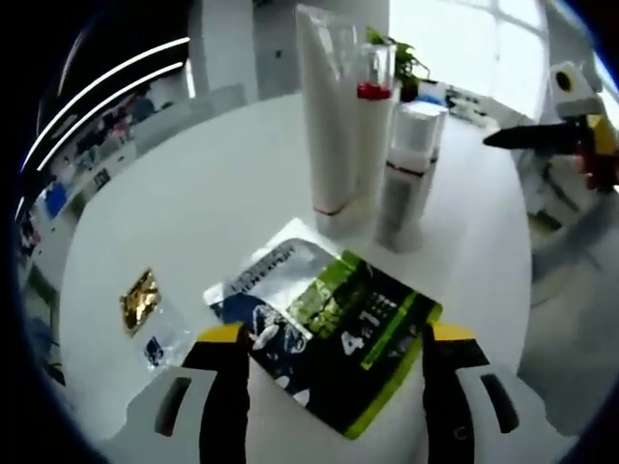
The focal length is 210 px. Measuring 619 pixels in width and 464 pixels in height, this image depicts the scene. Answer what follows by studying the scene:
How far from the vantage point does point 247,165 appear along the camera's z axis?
0.307 meters

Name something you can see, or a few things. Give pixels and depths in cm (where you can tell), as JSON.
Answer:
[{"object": "tall white tube", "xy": [327, 106], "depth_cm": 10.5}, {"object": "clear cap", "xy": [379, 66]}, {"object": "white tabletop", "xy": [174, 184], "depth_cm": 29.4}, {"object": "shorter white bottle", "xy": [411, 174], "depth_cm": 11.9}, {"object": "small gold packet", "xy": [140, 298]}]

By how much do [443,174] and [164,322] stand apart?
0.403 m

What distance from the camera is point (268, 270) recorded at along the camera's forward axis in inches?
6.45

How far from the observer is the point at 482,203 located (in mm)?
231

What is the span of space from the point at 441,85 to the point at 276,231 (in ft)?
5.201

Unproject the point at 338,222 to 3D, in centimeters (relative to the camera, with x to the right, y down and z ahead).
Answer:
(0.8, -1.3, 17.6)

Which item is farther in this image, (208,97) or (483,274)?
(208,97)

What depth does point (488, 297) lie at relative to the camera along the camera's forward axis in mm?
139

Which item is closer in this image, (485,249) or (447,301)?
(447,301)

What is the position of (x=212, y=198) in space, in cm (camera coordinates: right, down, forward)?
(-16.2, -5.4, 24.7)

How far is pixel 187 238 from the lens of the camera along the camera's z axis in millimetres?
197

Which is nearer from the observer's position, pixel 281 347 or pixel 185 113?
pixel 281 347

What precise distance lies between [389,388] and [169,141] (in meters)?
0.970

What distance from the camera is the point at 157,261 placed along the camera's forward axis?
17.3cm

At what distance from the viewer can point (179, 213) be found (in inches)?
9.09

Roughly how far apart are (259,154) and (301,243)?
9.54 inches

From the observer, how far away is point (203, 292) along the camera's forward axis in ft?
0.494
